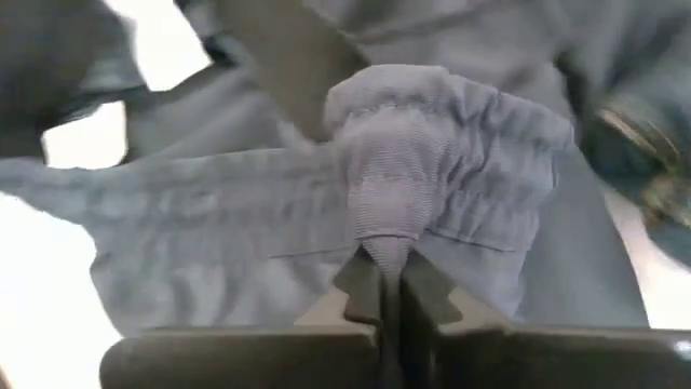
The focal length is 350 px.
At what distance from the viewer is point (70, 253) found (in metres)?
0.213

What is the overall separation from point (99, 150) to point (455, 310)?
236 millimetres

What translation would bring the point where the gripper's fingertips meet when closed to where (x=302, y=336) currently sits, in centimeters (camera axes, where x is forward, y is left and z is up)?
(-7.2, 1.5, 0.3)

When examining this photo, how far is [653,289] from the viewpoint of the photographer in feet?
0.505

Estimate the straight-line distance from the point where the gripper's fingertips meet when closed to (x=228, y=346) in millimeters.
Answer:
78

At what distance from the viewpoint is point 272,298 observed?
168 mm

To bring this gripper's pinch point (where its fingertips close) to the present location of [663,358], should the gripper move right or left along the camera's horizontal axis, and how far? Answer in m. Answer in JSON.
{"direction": "right", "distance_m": 0.020}

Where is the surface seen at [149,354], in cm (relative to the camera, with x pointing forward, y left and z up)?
(3.4, 1.9, -1.6)

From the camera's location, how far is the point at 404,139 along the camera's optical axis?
100mm

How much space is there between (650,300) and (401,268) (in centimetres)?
14.2

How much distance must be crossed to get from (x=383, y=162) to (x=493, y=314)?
51 mm

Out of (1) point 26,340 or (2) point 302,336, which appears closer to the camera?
(2) point 302,336

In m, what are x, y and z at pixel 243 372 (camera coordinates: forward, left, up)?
(0.035, 0.010, -0.018)

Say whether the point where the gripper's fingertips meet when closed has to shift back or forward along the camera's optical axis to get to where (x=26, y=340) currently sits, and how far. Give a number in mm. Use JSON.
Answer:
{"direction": "forward", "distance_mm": 93}

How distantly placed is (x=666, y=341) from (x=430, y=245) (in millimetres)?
79

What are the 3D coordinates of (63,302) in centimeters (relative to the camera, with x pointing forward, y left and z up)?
(20.5, 16.8, -6.3)

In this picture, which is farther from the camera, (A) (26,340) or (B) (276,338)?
(A) (26,340)

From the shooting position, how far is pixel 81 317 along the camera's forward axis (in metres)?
0.202

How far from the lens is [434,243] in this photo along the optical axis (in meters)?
0.114

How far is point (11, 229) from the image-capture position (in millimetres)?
219

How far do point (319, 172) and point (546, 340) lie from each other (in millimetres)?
139

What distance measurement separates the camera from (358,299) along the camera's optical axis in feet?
0.211

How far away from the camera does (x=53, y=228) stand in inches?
8.58

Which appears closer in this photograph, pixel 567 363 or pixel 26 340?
pixel 567 363

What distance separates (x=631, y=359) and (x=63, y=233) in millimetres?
275
